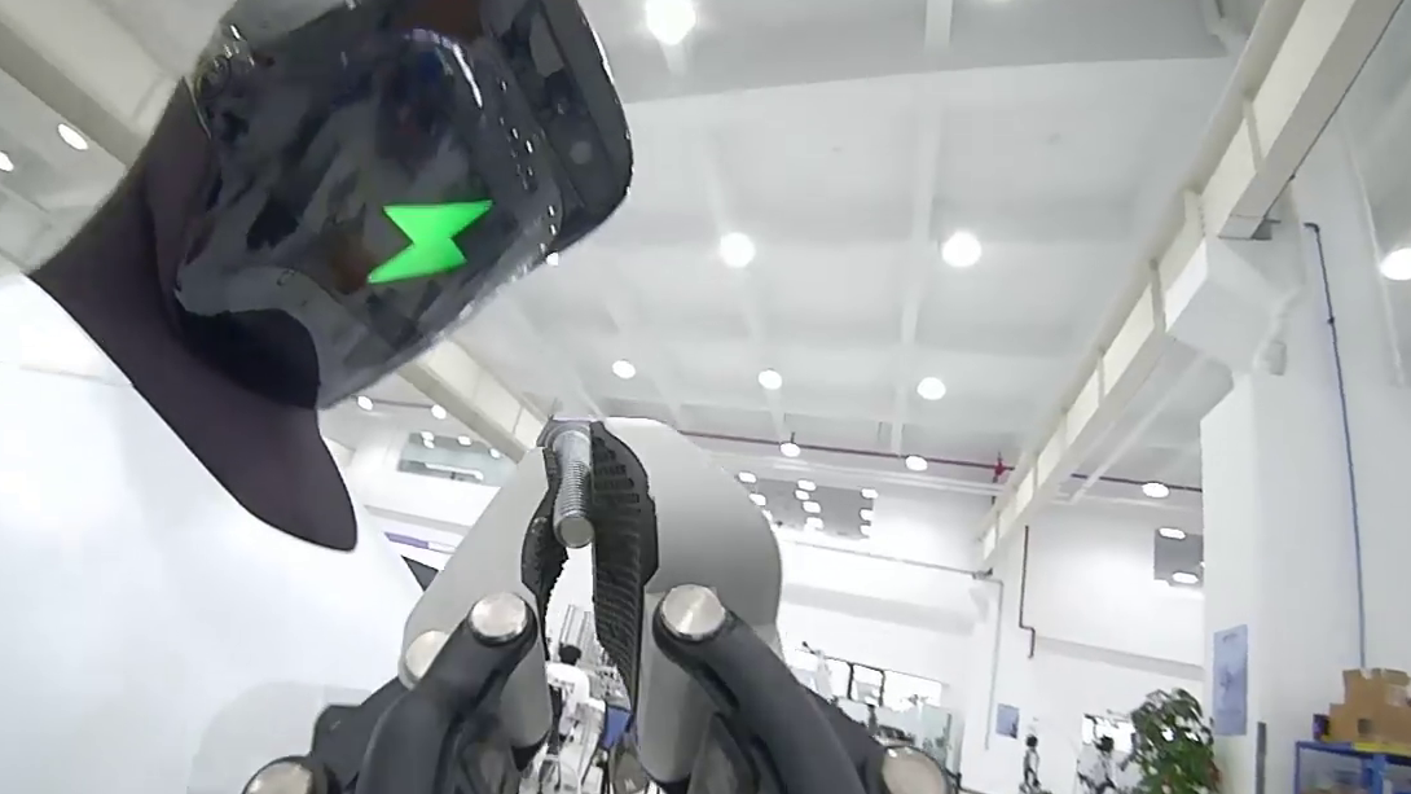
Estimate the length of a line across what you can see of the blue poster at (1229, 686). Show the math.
True span ~ 77.5 cm
Edge pixels: (1229, 628), (1229, 736)
Span in pixels = 736 - 628 = 108 px
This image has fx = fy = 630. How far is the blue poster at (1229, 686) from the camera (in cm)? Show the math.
Distance from the camera = focal length * true span / span in pixels = 630 * 77.5 / 108 = 452.1 cm
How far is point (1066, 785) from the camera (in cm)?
698.3
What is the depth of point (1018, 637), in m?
7.67
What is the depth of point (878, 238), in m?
5.62
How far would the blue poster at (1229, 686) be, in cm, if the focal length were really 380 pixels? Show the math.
Distance from the camera = focal length * true span / span in pixels = 380 * 77.5 / 108 = 272.7 cm
